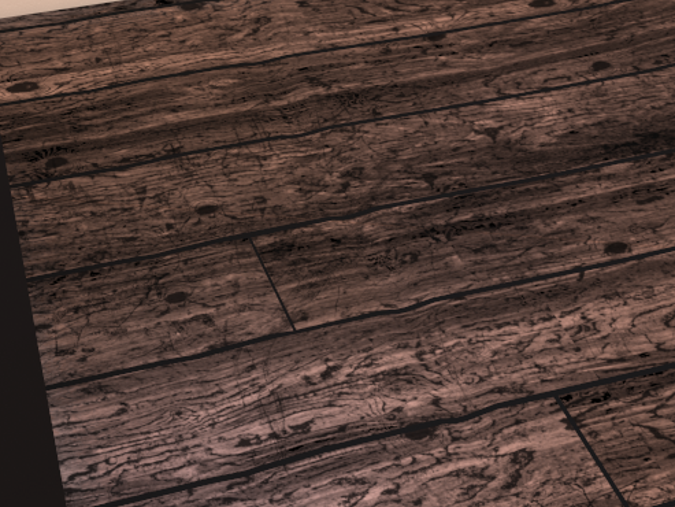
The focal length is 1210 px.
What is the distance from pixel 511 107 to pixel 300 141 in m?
0.38

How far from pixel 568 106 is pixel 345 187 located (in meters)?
0.46

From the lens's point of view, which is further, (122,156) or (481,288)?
(122,156)

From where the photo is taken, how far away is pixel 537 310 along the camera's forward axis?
1.80 meters

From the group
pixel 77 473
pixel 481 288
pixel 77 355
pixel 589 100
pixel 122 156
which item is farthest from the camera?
pixel 589 100

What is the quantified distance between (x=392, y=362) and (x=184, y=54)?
0.76 meters

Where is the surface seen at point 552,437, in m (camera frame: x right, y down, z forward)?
(0.29, 0.25, 1.64)

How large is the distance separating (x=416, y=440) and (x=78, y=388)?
1.51 ft

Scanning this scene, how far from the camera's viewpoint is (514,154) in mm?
2034

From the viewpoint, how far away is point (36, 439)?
1.30 metres

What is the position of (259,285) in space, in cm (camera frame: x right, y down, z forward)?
(-12, 5, 178)

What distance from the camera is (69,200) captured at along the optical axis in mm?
1864

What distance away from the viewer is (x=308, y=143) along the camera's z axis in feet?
6.59

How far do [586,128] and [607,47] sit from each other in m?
0.25

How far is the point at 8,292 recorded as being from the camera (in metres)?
1.09

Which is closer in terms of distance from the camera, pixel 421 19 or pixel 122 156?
pixel 122 156

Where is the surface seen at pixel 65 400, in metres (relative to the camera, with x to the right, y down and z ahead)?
(-0.37, 0.20, 1.61)

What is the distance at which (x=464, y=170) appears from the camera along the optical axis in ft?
6.54

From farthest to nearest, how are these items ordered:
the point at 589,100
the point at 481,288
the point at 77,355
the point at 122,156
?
1. the point at 589,100
2. the point at 122,156
3. the point at 481,288
4. the point at 77,355

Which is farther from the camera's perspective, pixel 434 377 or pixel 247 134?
pixel 247 134

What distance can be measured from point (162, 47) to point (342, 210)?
0.51 meters

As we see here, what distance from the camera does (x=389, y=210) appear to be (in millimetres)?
1914

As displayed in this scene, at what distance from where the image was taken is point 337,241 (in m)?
1.85
